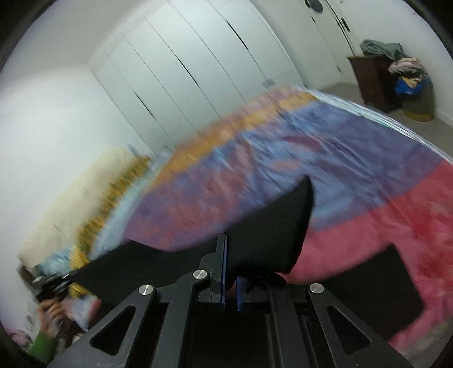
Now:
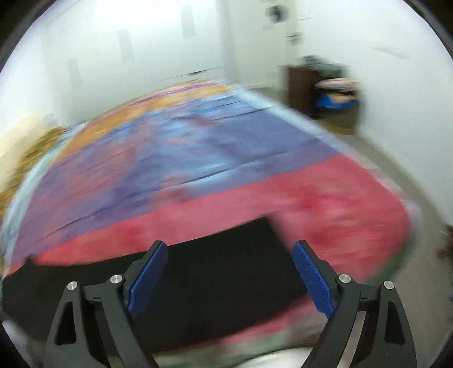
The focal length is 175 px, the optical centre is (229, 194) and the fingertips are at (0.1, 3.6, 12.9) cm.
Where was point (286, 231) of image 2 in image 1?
[408, 260]
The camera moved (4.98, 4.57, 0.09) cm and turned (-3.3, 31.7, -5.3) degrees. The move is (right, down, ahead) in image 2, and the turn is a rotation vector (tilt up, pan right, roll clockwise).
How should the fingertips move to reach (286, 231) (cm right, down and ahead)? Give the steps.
Match in image 1: (408, 260)
Lens distortion: too large to triangulate
Depth by eye ~ 23.4 cm
Right of the camera ~ 8.1 cm
Down from the camera ~ 5.2 cm
Offset = (right, down, depth) - fingertips = (8.1, 5.2, 23.4) - (0.1, 3.6, 12.9) = (8.0, 1.6, 10.5) cm
Would closing now pinch that exact spot? no
